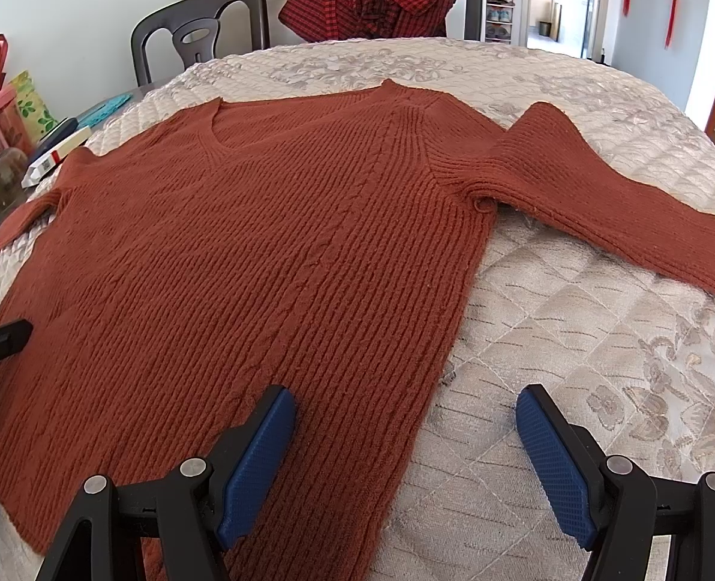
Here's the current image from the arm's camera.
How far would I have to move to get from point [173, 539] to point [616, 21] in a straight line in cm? 370.3 cm.
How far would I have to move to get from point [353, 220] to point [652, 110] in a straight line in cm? 38.3 cm.
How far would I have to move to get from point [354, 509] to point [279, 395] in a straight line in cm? 4.0 cm.
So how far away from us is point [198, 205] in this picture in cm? 20.4 cm.
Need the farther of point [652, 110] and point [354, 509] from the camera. Point [652, 110].
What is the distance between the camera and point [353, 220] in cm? 17.1 cm.
